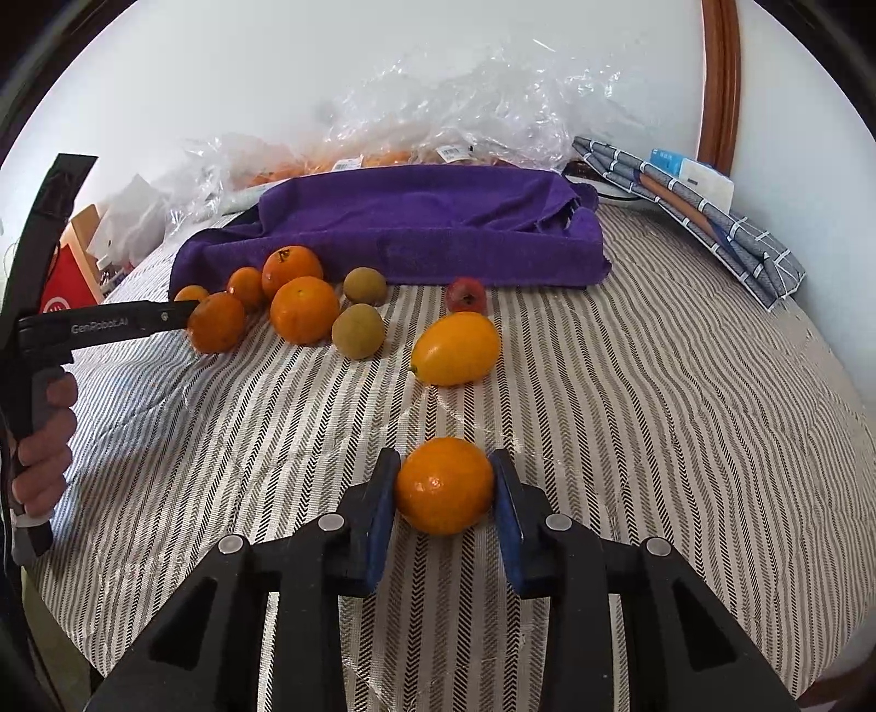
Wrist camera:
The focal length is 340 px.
**Is the smooth yellow-orange fruit near <445, 480> narrower than 2 cm or not? (yes/no)**
no

**depth check: moving the purple towel near <503, 241> to the smooth yellow-orange fruit near <445, 480>, does it go closer to the camera or farther from it?**
closer

**From the purple towel near <503, 241>, in which camera directions and by how much does the red fruit near <466, 295> lie? Left/right, up/down, forward/back please.**
left 2.3 cm, down 3.7 cm and back 1.1 cm

